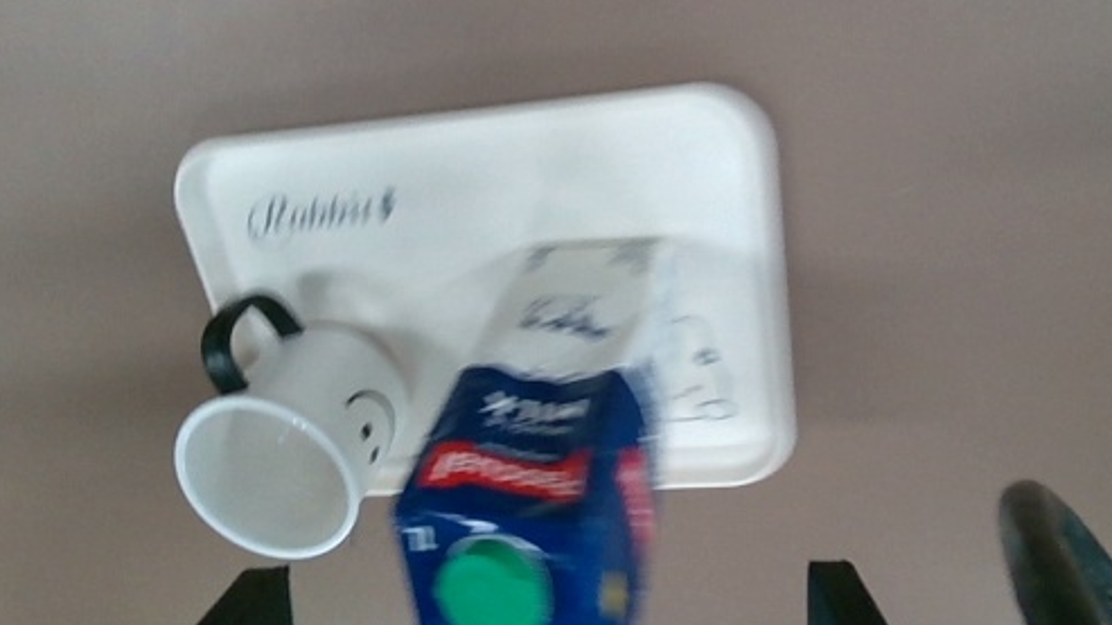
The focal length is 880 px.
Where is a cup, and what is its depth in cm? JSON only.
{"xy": [278, 456], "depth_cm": 47.9}
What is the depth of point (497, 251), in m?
0.453
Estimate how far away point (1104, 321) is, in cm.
42.1
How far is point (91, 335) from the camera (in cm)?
52.3
